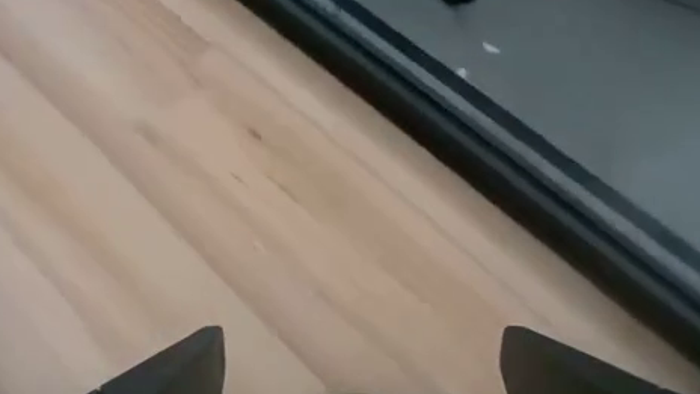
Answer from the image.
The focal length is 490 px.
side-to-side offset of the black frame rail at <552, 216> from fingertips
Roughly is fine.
11 centimeters right
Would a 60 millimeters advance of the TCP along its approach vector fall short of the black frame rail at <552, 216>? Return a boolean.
true
